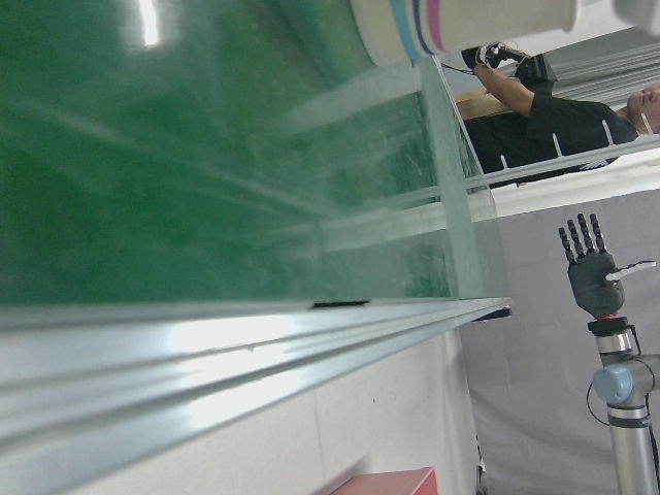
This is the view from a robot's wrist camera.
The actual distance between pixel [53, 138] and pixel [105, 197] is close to 1.0 centimetres.
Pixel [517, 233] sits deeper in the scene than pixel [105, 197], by 148.5 centimetres.
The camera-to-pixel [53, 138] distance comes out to 6.6 centimetres.
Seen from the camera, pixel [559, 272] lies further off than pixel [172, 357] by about 142.1 centimetres.
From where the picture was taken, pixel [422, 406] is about 98.3 centimetres away.
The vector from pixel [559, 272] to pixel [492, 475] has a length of 68.6 centimetres.
